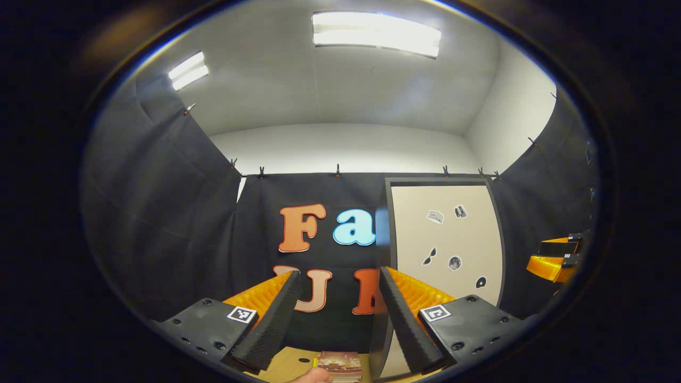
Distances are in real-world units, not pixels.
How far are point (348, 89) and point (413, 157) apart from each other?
113.3cm

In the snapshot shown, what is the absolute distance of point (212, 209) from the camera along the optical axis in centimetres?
71.3

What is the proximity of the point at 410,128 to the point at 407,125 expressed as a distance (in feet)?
0.425

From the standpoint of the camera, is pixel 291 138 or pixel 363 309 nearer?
pixel 363 309

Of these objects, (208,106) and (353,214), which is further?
(208,106)

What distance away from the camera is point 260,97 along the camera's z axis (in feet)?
5.076

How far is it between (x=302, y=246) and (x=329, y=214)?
0.243m

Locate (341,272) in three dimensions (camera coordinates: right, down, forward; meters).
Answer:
(0.011, 0.424, 0.729)

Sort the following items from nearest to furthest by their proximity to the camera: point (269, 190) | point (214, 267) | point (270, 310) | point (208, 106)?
point (270, 310)
point (214, 267)
point (269, 190)
point (208, 106)

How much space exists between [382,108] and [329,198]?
1564 millimetres

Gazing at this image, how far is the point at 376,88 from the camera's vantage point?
1.484 metres

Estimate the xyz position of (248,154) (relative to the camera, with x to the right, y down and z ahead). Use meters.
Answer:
(-1.086, -0.528, 1.782)

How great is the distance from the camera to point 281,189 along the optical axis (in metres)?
1.025

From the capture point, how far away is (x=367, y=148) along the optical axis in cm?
179.7

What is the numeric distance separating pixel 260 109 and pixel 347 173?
5.392ft

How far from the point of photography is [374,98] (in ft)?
5.356

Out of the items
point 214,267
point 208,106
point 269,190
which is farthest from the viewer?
point 208,106

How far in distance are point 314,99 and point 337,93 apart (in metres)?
0.276

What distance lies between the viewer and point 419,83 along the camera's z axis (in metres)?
1.331

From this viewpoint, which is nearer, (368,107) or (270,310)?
(270,310)

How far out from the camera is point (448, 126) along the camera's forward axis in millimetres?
1860

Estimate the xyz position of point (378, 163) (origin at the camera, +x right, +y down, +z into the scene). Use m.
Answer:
(0.414, -0.361, 1.717)

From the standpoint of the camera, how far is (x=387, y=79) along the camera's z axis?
1354 millimetres
